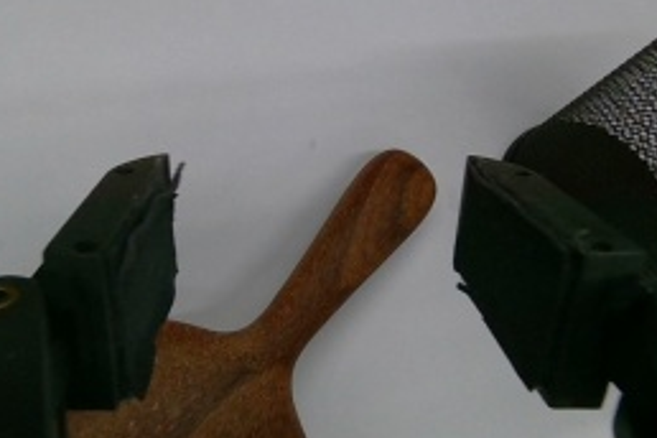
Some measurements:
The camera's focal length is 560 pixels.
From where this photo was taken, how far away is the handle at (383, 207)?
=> 20.0 centimetres
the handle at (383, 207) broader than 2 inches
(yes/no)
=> no
